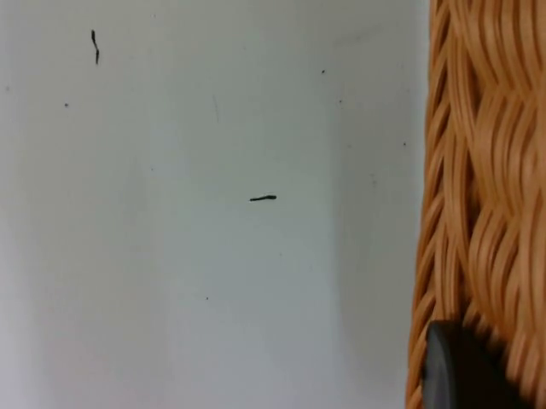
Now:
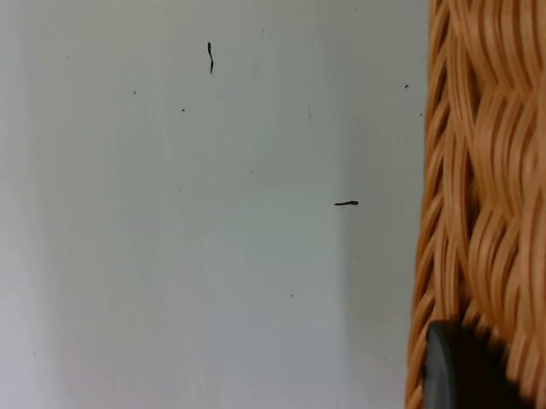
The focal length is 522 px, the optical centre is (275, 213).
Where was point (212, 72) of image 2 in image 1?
[98, 61]
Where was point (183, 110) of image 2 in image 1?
[67, 105]
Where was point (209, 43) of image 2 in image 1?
[92, 30]
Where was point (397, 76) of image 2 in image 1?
[313, 62]
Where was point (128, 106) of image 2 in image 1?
[2, 103]
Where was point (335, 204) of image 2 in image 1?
[251, 199]
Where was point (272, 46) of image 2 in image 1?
[168, 33]
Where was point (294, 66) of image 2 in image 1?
[195, 55]
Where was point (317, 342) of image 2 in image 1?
[239, 346]
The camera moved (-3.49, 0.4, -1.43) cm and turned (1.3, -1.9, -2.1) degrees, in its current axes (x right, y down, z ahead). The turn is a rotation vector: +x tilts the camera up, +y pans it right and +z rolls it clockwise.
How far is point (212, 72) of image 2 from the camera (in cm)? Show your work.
Same point in image 1: (98, 61)
Lens distortion: small
Without the rotation = (98, 61) rotated by (-1.3, 1.9, 2.1) degrees = (124, 69)
Shift in x = 124 - 212 = -88 px
Pixels from centre = 124 - 275 = -151 px
Depth = (focal length * move right - pixels from centre * move ahead) / shift = (522 * (-3.49) - (-151) * (-1.43)) / (-88) = (-1821.78 - 215.93) / (-88) = -2037.71 / (-88) = 23.2 cm
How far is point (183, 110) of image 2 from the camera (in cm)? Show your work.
Same point in image 1: (67, 105)
Lens distortion: small
Without the rotation = (67, 105) rotated by (-1.3, 1.9, 2.1) degrees = (91, 111)
Shift in x = 91 - 183 = -92 px
Pixels from centre = 91 - 275 = -184 px
Depth = (focal length * move right - pixels from centre * move ahead) / shift = (522 * (-3.49) - (-184) * (-1.43)) / (-92) = (-1821.78 - 263.12) / (-92) = -2084.9 / (-92) = 22.7 cm
